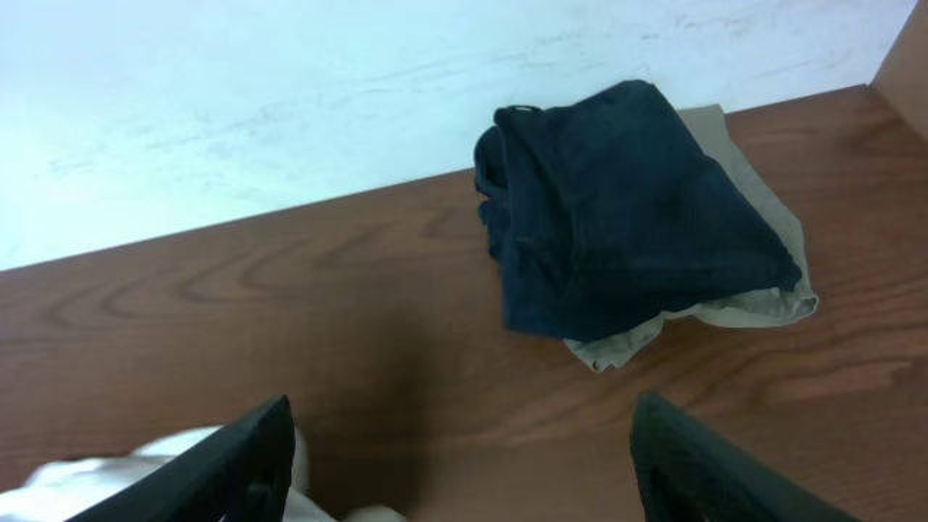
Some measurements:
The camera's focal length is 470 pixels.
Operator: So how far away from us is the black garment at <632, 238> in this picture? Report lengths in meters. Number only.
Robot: 0.427
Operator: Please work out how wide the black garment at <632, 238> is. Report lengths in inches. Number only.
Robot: 9.1
